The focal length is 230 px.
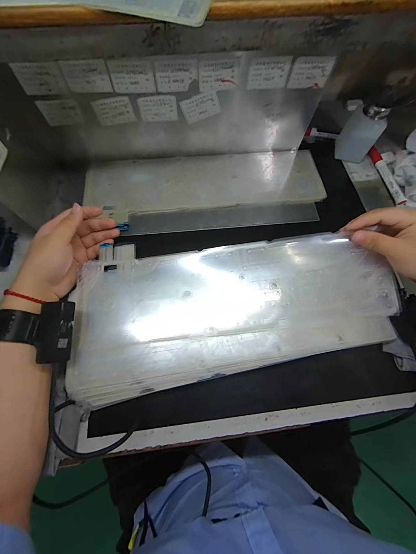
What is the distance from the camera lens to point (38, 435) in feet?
0.855

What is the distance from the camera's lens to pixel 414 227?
0.284 meters

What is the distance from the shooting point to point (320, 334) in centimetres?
31.7

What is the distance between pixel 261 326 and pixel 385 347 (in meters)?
0.185

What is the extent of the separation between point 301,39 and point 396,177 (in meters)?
0.342

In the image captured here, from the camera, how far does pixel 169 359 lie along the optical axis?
30.3 cm

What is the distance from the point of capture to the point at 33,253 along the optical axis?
292 millimetres

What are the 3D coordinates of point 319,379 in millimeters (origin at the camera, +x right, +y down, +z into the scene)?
(153, 141, 319)

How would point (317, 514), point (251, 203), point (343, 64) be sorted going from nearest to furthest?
point (317, 514), point (251, 203), point (343, 64)

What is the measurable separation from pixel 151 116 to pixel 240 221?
0.228 meters

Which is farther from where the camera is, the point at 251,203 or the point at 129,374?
the point at 251,203

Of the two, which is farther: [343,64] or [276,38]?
[343,64]

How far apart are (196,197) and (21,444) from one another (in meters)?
0.410

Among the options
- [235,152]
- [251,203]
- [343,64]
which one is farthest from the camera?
[343,64]

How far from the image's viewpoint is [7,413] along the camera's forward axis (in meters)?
0.243

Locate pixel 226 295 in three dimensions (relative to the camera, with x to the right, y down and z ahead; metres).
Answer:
(0.027, 0.026, 0.330)

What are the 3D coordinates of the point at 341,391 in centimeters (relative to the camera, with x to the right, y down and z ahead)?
(18.3, 15.6, 31.9)

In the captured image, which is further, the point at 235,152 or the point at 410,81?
the point at 410,81

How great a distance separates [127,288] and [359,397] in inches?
13.89

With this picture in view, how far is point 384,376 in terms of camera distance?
32.9cm

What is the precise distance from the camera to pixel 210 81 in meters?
0.345

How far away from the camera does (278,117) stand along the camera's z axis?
1.360ft

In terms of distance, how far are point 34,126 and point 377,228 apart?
0.534 meters
